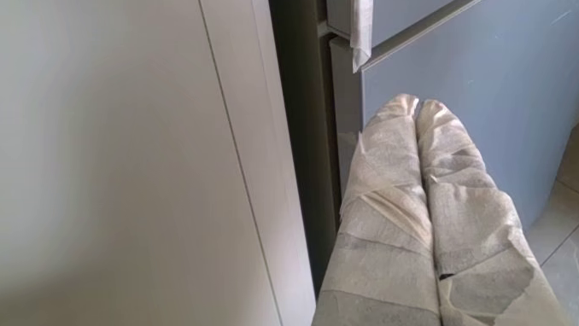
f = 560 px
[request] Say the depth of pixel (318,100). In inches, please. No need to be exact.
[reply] About 24 in
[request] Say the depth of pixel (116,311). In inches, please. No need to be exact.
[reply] About 24 in
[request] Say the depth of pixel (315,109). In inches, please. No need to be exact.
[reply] About 25 in
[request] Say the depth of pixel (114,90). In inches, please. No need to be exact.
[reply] About 18 in
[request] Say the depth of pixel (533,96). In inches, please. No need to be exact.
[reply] About 34 in
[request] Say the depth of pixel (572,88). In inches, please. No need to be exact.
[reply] About 39 in
